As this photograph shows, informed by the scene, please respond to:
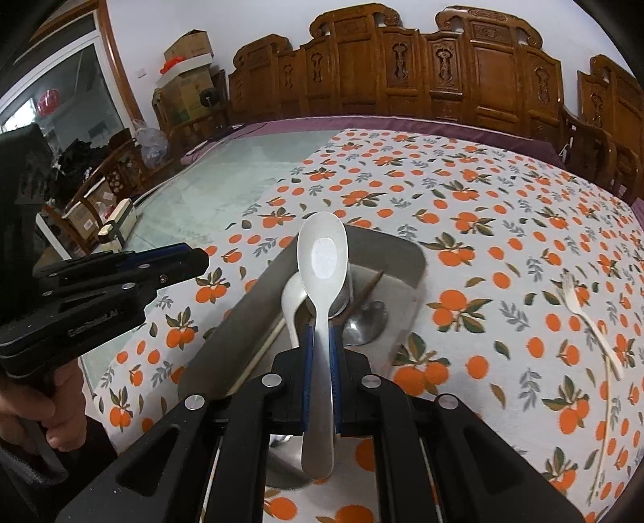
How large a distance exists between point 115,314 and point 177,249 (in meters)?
0.082

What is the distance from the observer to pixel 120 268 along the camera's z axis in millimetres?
120

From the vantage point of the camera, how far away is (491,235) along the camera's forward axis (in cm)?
25.1

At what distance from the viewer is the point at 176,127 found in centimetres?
130.1

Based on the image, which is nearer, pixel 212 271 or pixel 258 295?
pixel 258 295

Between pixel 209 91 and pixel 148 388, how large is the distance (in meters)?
1.823

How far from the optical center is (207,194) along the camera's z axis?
0.508 metres

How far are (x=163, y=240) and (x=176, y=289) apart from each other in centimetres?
18.6

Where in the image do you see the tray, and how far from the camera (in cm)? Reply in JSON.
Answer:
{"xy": [407, 258], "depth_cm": 20.7}

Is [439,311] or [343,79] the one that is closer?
[439,311]

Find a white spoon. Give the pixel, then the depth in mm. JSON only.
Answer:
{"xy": [322, 258], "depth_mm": 152}

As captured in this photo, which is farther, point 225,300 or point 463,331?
point 225,300

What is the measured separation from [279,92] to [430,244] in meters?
1.554

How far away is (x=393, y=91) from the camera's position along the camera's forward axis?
3.097 ft

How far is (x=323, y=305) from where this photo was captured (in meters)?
0.137

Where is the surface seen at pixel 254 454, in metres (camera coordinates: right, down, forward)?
(-0.017, 0.046, 0.048)

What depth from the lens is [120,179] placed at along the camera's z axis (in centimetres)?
83.6

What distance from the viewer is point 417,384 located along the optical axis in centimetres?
16.9

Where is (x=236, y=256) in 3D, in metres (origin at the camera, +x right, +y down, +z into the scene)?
(-0.112, -0.020, 0.319)
